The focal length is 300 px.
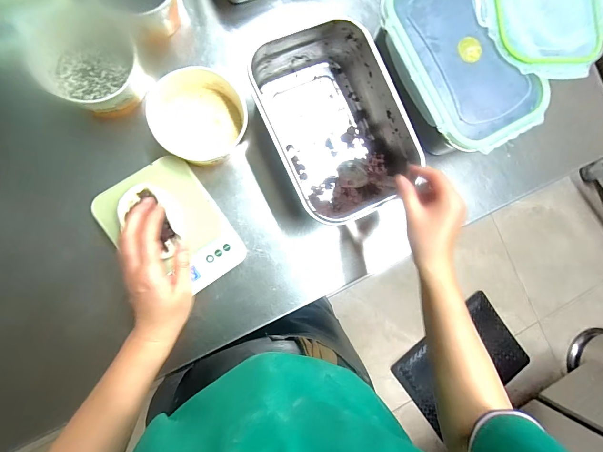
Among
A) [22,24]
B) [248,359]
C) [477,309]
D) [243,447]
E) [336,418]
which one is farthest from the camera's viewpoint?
[477,309]

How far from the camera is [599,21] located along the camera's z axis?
498mm

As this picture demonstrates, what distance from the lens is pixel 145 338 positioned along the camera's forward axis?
12.95 inches

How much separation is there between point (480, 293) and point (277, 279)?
1331 mm

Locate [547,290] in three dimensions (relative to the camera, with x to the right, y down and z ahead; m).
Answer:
(1.253, 0.331, 1.544)

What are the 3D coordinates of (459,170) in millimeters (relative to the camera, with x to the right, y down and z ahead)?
(292, -104, 561)

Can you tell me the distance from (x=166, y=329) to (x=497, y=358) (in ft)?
5.494

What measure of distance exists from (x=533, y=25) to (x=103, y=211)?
71.2cm

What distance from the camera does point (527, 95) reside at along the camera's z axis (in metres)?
0.477

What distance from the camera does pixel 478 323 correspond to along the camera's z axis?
1.468m

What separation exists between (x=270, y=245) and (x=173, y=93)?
26.7cm

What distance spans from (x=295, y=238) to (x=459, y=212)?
244mm

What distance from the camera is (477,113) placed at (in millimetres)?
458

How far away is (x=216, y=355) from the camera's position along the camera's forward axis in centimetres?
44.7

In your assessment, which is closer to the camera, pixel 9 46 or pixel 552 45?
pixel 9 46

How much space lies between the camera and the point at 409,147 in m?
0.462

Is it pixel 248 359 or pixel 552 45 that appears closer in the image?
pixel 248 359

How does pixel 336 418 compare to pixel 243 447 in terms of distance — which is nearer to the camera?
pixel 243 447

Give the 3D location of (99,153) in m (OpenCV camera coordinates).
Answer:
(-0.320, -0.115, 0.479)

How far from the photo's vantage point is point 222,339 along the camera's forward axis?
1.540 ft

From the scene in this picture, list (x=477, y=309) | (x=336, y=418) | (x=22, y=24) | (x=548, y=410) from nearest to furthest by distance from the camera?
(x=336, y=418), (x=22, y=24), (x=548, y=410), (x=477, y=309)

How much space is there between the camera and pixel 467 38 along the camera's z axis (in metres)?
0.459

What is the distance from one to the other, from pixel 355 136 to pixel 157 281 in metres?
0.383
